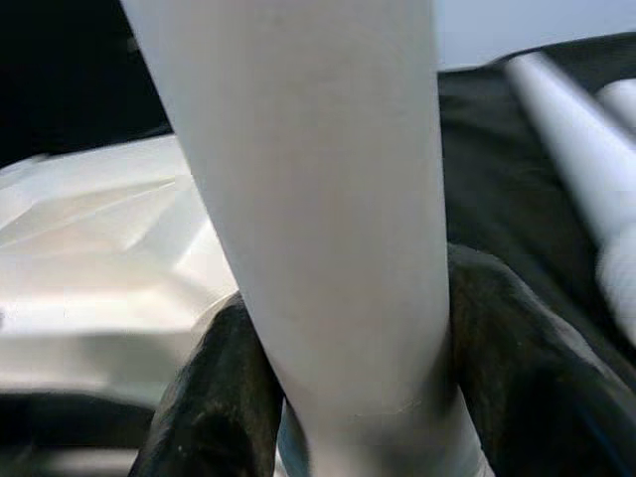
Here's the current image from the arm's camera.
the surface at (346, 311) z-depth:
5.6 cm
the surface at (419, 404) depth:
6.8 cm
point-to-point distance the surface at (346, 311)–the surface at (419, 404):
2.5 cm
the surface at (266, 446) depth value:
6.6 cm
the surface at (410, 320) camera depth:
6.0 cm
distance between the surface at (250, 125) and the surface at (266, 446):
5.1 cm
